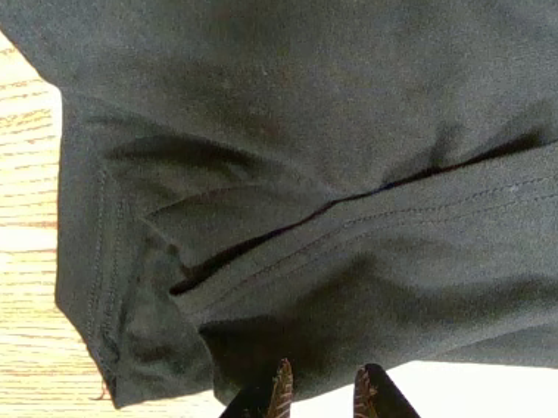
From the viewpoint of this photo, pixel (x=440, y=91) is 15.9 centimetres away.
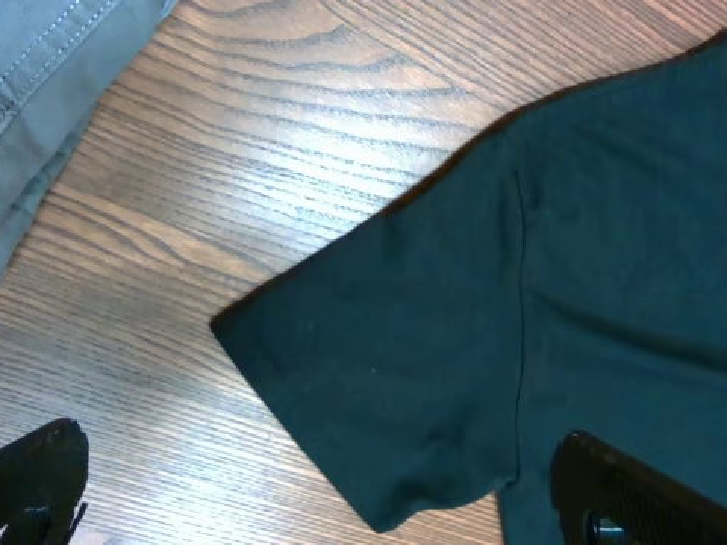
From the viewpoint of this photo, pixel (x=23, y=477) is 7.1 centimetres away.
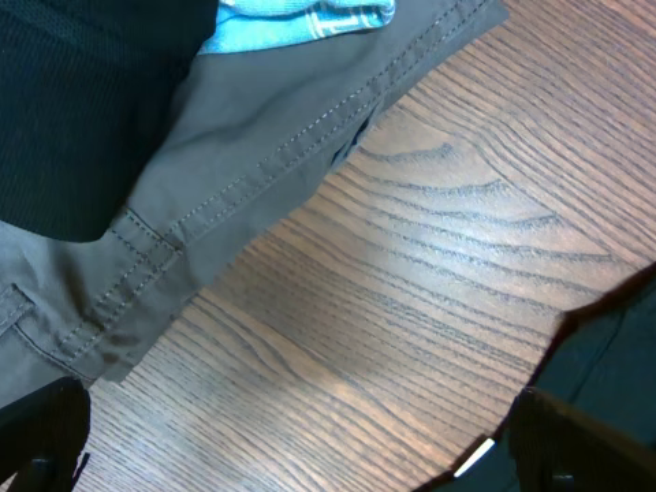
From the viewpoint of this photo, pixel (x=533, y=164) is 21.5 centimetres away.
